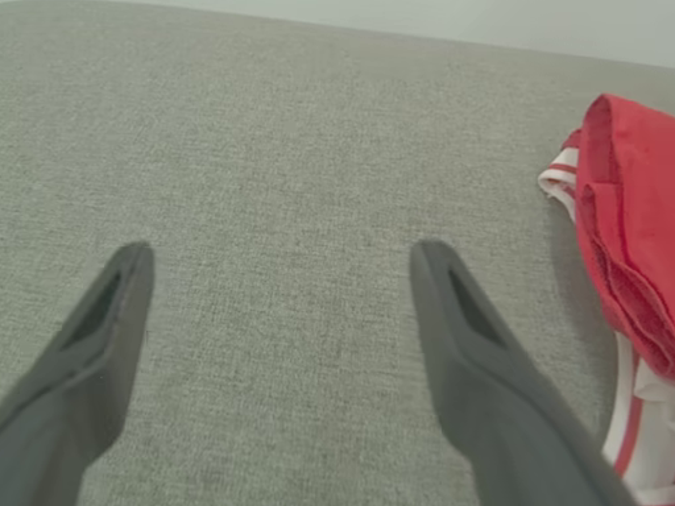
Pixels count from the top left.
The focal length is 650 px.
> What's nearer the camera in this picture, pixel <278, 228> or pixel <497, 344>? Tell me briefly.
From the camera's viewpoint, the closer of pixel <278, 228> and pixel <497, 344> is pixel <497, 344>.
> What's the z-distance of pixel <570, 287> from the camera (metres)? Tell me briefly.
The depth of pixel <570, 287> is 0.250 meters.
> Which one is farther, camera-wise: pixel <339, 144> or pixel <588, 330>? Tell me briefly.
When pixel <339, 144> and pixel <588, 330> are compared by camera distance, the farther is pixel <339, 144>.
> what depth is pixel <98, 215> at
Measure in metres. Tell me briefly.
Pixel <98, 215> sits 0.257 meters from the camera.
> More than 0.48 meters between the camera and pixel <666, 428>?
no
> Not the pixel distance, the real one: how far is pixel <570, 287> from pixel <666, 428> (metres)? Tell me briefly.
From pixel <570, 287> to pixel <666, 428> it is 0.066 meters.
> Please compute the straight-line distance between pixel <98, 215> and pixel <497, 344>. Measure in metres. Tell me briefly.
Measured in 3D, the distance from pixel <98, 215> to pixel <497, 344> is 0.208 meters.
